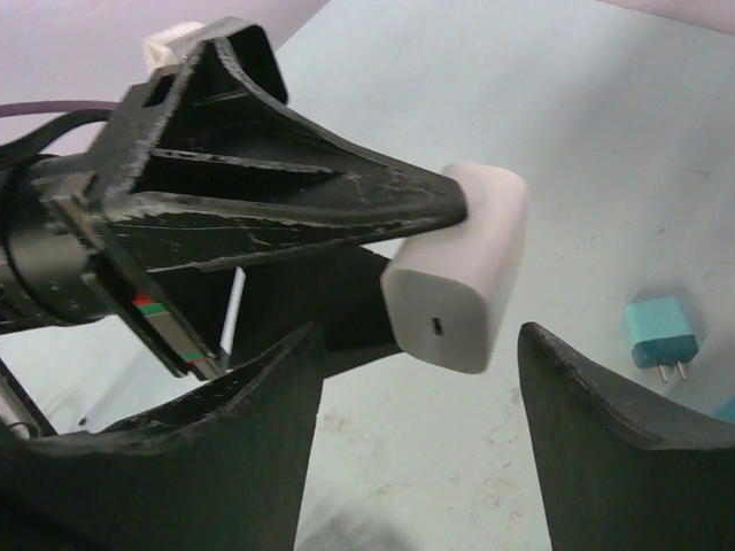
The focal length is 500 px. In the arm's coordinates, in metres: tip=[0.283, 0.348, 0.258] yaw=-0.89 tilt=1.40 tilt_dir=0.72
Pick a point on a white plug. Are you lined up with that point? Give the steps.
White plug: at (451, 270)
Where the gripper would land, going straight down: (418, 335)
Gap right in the picture ≈ 0.016 m
Gap up in the picture ≈ 0.001 m
Picture right, in the arm's axes = (cos(yaw), sin(yaw)) = (cos(-0.89), sin(-0.89)) = (0.629, -0.777)
Picture up, in the arm's axes = (-sin(yaw), cos(yaw)) = (0.777, 0.629)
Move = gap right * picture right + gap up * picture up = 0.016 * (0.629, -0.777) + 0.001 * (0.777, 0.629) = (0.011, -0.012) m
Target = tip + move = (0.283, 0.348) + (0.011, -0.012) = (0.294, 0.336) m
Length of the move = sqrt(0.011^2 + (-0.012)^2) = 0.016 m
Lined up (within 0.02 m)? 0.016 < 0.02, so yes
